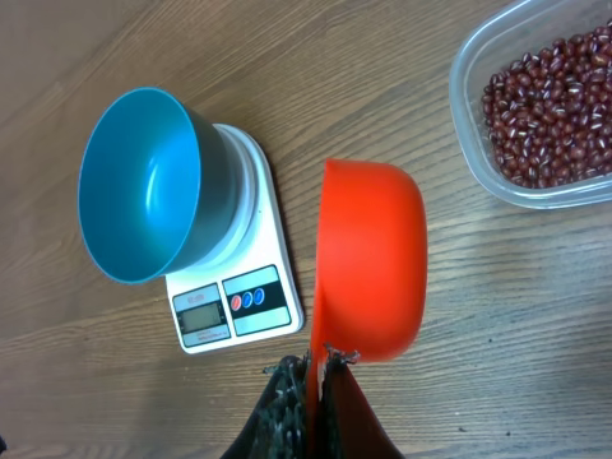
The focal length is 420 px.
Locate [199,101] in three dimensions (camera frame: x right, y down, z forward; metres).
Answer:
(-0.119, -0.144, 0.469)

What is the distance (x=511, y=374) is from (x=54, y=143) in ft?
2.219

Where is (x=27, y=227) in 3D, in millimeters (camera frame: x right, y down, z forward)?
(-438, -3, 665)

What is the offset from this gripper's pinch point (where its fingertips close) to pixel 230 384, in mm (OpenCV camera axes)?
(-79, 120, 322)

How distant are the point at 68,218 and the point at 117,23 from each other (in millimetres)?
277

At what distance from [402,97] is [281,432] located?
320mm

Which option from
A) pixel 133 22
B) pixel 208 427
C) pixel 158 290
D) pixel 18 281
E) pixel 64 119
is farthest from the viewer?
pixel 18 281

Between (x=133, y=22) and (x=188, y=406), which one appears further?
(x=133, y=22)

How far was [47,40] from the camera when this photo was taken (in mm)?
570

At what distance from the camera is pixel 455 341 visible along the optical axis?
30.2 centimetres

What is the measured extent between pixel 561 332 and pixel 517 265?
0.166 feet

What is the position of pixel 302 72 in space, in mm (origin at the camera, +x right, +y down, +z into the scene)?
(-3, -150, 393)

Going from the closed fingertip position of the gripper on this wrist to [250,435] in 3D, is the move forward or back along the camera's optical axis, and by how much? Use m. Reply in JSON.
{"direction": "back", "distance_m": 0.034}

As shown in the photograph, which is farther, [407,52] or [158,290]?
[158,290]

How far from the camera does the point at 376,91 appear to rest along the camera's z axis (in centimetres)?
35.0

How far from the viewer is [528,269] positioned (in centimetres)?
27.8

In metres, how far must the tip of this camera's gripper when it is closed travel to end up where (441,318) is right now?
0.238

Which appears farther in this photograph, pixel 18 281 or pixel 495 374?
pixel 18 281

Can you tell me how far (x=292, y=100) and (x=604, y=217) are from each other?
27.5 cm

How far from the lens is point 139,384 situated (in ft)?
1.617

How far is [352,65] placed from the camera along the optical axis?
1.194 ft

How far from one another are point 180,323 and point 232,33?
31.3 centimetres

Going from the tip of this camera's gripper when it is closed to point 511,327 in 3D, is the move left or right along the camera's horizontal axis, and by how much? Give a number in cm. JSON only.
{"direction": "right", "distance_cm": 14.0}

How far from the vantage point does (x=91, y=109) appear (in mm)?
589

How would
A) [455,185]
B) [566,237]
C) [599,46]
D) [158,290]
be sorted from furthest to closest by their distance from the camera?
[158,290], [455,185], [566,237], [599,46]

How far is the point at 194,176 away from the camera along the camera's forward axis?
404 millimetres

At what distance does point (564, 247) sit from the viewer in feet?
0.878
